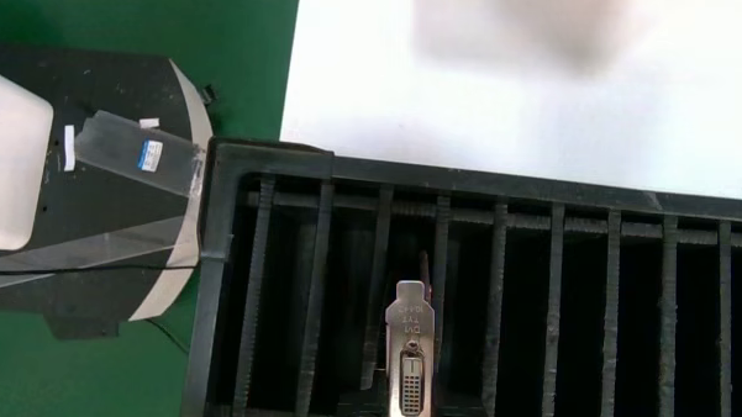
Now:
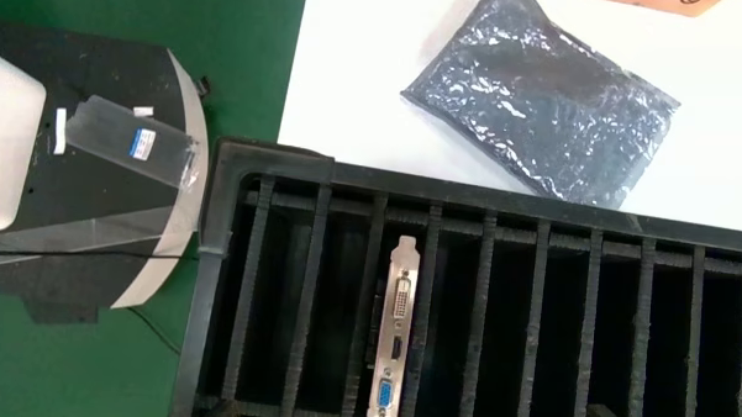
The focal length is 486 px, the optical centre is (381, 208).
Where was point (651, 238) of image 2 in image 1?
[672, 216]
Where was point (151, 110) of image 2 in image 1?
[157, 121]
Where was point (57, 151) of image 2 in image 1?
[67, 168]
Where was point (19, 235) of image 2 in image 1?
[35, 253]
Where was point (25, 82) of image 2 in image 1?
[31, 101]
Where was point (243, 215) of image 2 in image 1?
[245, 217]
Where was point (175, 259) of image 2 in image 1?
[190, 269]
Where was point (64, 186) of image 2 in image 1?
[76, 203]
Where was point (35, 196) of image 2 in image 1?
[49, 214]
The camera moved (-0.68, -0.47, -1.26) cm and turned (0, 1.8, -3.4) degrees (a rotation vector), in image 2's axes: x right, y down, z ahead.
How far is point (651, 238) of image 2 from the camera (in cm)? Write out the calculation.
Match in image 1: (672, 216)
Lens distortion: small
Without the rotation = (672, 216) rotated by (0, -1.8, 3.4) degrees = (651, 232)
Shift in y = 232 - 238 = -6 px, too small to triangulate
Estimated depth: about 33.1 cm
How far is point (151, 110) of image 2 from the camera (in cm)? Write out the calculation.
Match in image 1: (157, 121)
Lens distortion: small
Without the rotation = (157, 121) rotated by (0, -1.8, 3.4) degrees = (144, 106)
Shift in x = 144 - 151 = -7 px, too small to triangulate
Estimated depth: about 89.9 cm
